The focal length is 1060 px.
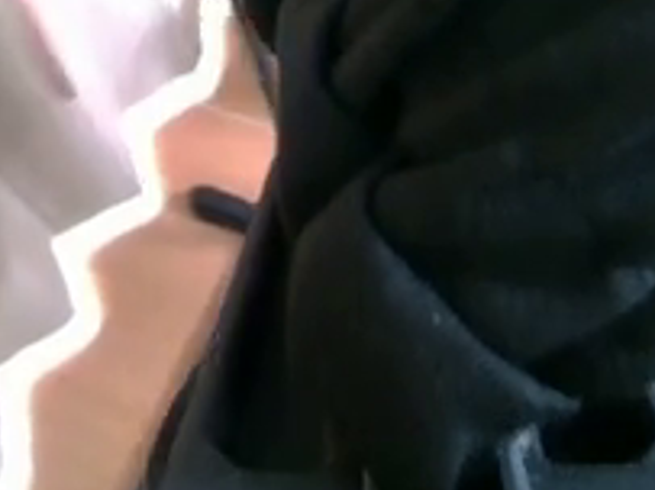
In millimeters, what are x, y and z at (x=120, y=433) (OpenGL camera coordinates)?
(-263, -238, -1342)

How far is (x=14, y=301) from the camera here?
49.33 inches

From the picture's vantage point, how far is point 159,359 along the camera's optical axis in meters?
1.369

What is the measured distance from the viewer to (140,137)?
1439 mm

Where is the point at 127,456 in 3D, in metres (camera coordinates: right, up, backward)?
(-0.249, -0.259, -1.309)

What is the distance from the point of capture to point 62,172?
1304 millimetres

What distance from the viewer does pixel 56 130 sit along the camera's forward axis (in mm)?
1244

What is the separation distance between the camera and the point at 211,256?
141.1 centimetres

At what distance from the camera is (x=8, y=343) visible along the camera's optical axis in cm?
130.4

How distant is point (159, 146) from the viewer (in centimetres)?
149.7

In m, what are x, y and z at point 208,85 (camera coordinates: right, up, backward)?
(-0.175, 0.232, -1.518)

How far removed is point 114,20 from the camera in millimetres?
1276
